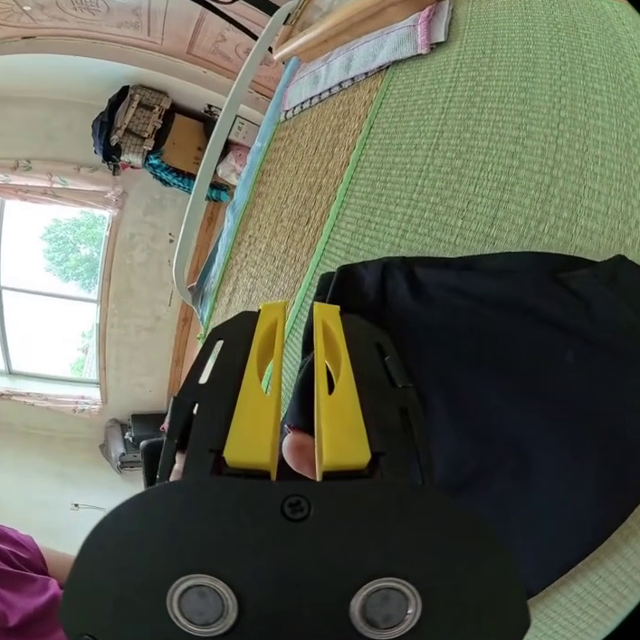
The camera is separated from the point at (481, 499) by 15.3 cm.
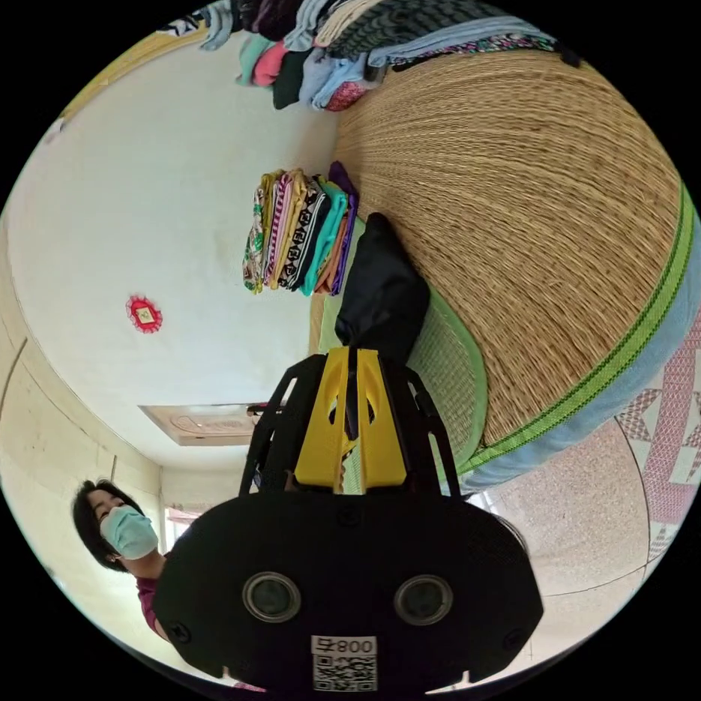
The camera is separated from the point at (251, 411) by 200.2 cm.
